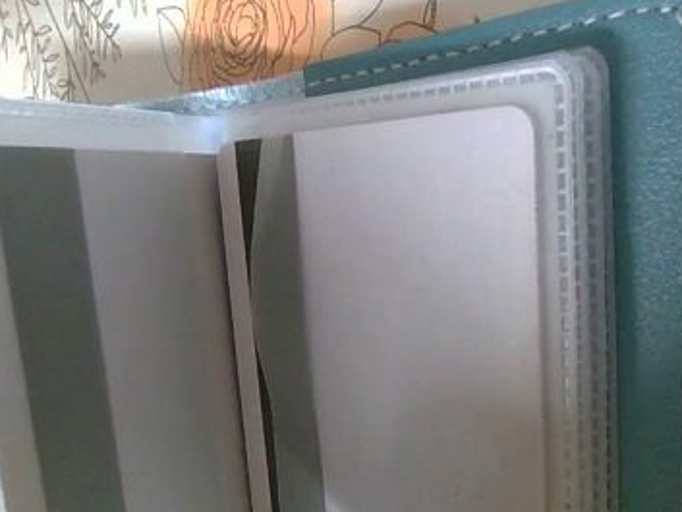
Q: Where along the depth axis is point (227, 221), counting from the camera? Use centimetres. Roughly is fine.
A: 12 cm
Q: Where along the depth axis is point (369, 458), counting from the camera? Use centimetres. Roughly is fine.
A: 10 cm
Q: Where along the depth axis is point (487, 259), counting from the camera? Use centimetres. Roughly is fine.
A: 8 cm
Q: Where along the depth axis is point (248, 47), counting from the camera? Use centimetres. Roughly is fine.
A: 13 cm
